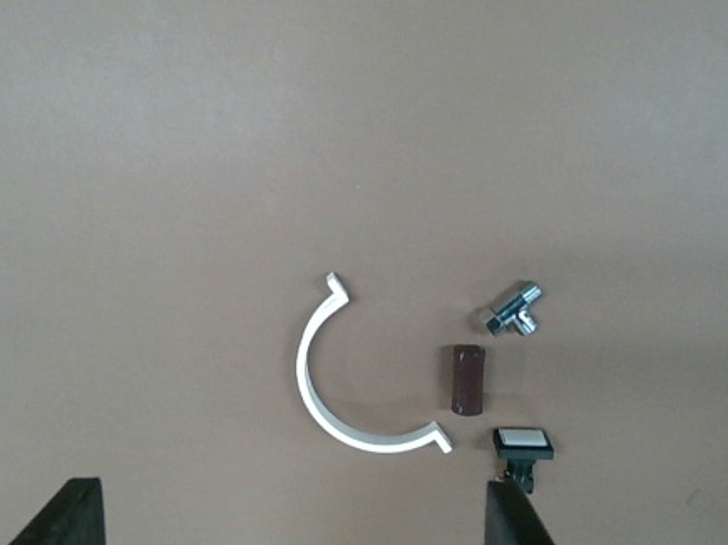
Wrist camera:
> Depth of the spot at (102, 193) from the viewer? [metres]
0.595 metres
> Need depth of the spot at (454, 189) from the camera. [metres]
0.591 metres
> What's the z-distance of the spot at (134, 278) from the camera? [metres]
0.609 metres
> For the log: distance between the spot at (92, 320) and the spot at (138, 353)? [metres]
0.054 metres
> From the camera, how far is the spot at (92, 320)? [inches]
24.3 inches
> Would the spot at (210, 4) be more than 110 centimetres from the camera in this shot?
No
